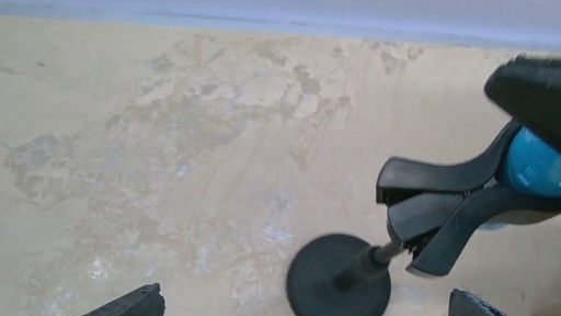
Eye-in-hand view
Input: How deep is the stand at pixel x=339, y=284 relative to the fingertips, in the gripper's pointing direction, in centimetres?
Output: 20.0 centimetres
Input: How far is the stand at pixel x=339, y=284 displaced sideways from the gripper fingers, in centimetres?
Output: Right: 1.6 centimetres
